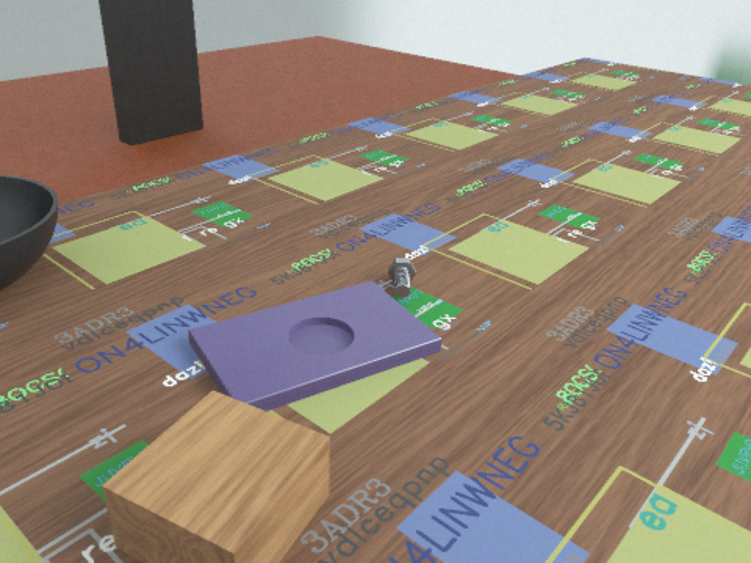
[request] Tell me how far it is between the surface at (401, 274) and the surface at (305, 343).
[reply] 0.086 m
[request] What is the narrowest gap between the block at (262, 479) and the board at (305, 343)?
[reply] 0.018 m
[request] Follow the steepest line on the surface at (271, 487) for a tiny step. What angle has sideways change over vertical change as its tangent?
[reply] 90°
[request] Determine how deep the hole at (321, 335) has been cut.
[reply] 0.005 m
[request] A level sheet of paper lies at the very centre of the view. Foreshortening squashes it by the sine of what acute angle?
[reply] 29°
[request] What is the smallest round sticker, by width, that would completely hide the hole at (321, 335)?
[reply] 0.036 m
